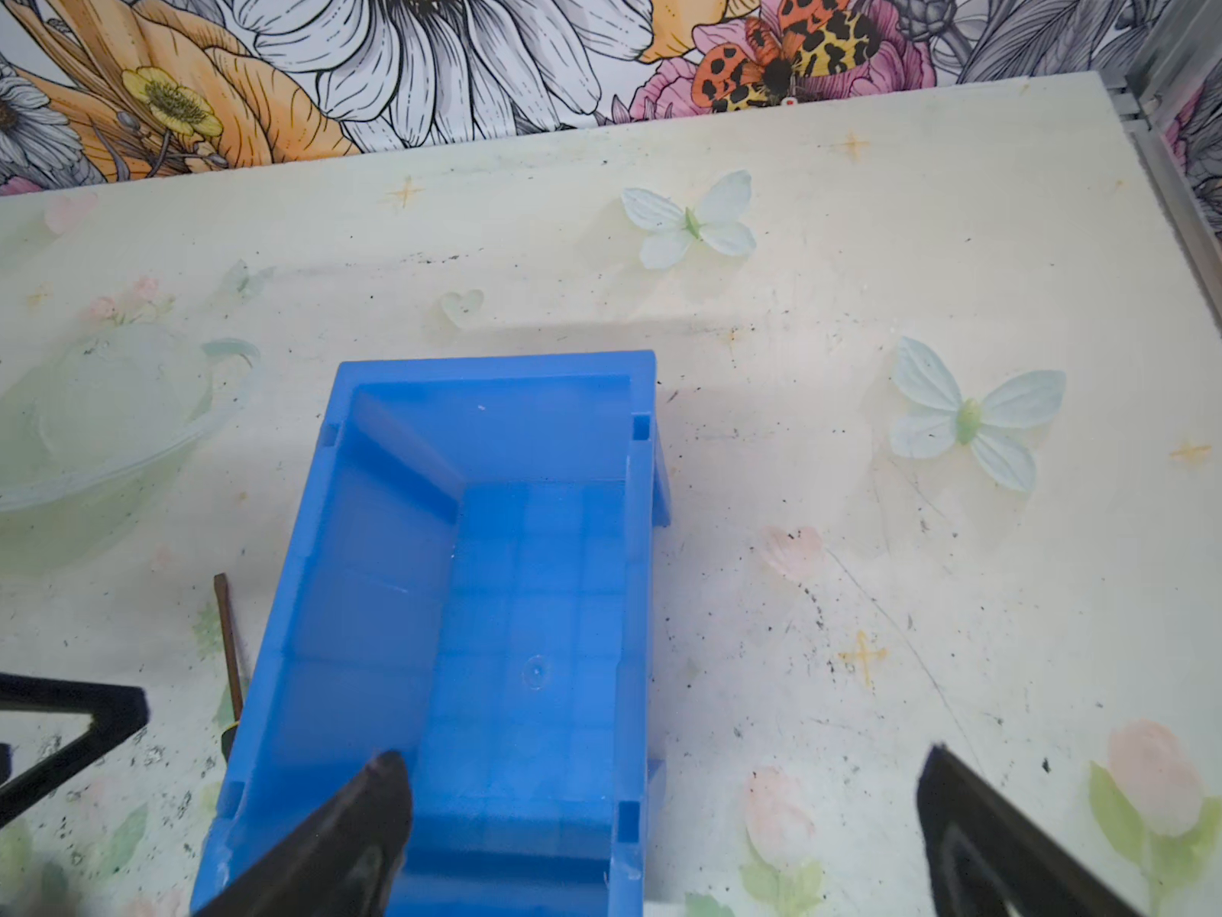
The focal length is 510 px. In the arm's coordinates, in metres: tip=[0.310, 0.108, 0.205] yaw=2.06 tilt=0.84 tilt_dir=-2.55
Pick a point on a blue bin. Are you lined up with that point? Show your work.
Blue bin: at (460, 638)
Where the gripper would land if lowered straight down: (698, 720)
Offset right in the picture: about -0.138 m
Offset up in the picture: about 0.042 m
Picture right, in the arm's axes = (cos(yaw), sin(yaw)) = (cos(2.06), sin(2.06)) = (-0.470, 0.883)
Picture up, in the arm's axes = (-sin(yaw), cos(yaw)) = (-0.883, -0.470)
Move = offset right * picture right + offset up * picture up = -0.138 * (-0.470, 0.883) + 0.042 * (-0.883, -0.470) = (0.028, -0.142) m
Target = tip + move = (0.310, 0.108) + (0.028, -0.142) = (0.338, -0.034) m
Distance to move = sqrt(0.028^2 + (-0.142)^2) = 0.145 m
Lined up (within 0.02 m)? 0.145 >= 0.02, so no
